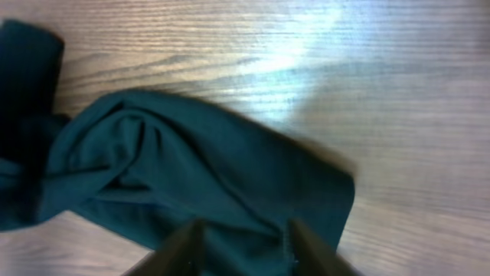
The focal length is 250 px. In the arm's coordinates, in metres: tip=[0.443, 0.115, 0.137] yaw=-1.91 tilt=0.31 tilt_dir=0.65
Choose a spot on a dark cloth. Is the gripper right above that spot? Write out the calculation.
Dark cloth: at (157, 162)
Going straight down, the gripper lands at: (283, 136)
Error right in the image ~ -0.123 m
Error up in the image ~ -0.032 m
Image right, in the arm's axes = (cos(yaw), sin(yaw)) = (cos(-1.91), sin(-1.91)) = (-0.333, -0.943)
Image up, in the arm's axes = (-sin(yaw), cos(yaw)) = (0.943, -0.333)
Move = error right * image right + error up * image up = -0.123 * (-0.333, -0.943) + (-0.032) * (0.943, -0.333) = (0.011, 0.127) m
New position = tip + move = (0.443, 0.115) + (0.011, 0.127) = (0.454, 0.242) m
Length of the move = sqrt(0.011**2 + 0.127**2) = 0.127 m
Lined up (within 0.02 m)? 0.127 >= 0.02, so no
